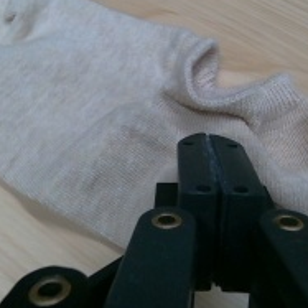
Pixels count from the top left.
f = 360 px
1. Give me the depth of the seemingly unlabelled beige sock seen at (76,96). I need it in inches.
4.4 inches or so.
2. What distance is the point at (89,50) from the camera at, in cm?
Estimated at 12.4 centimetres.
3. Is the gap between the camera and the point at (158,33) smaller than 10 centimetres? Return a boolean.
false
